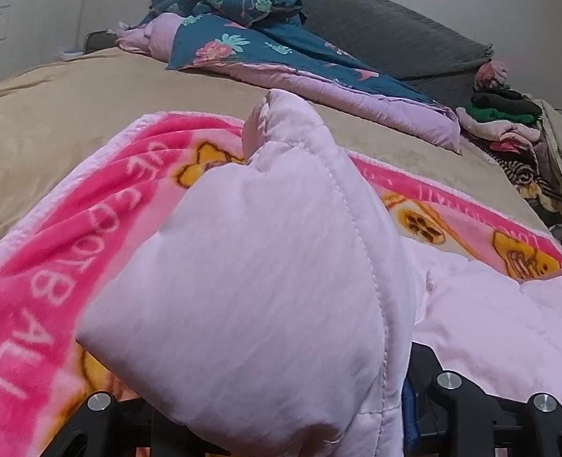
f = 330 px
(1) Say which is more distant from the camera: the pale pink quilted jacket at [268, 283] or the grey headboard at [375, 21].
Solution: The grey headboard.
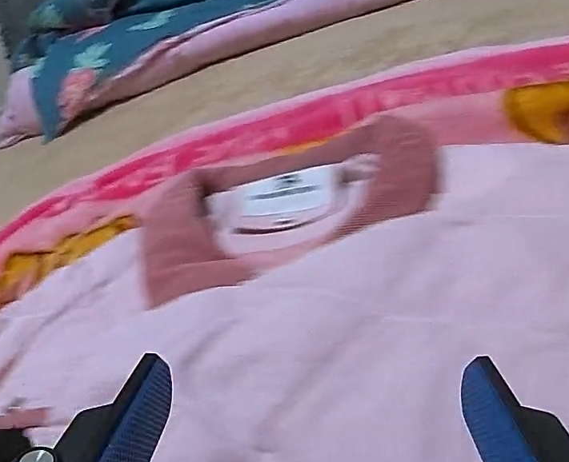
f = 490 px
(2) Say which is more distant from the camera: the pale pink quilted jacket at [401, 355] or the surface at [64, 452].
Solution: The pale pink quilted jacket at [401, 355].
